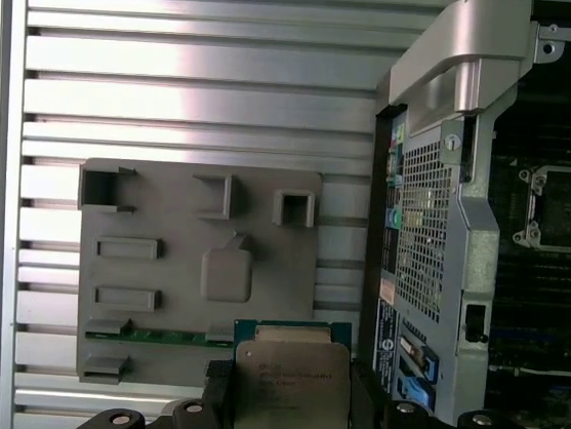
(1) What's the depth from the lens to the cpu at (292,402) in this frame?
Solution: 5.9 in.
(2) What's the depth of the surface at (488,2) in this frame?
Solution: 8.3 in.
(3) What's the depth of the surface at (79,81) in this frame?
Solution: 14.5 in.
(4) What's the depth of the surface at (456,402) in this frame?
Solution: 8.5 in.
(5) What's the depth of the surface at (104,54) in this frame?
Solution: 14.5 in.
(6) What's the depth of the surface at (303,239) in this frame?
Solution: 14.8 in.
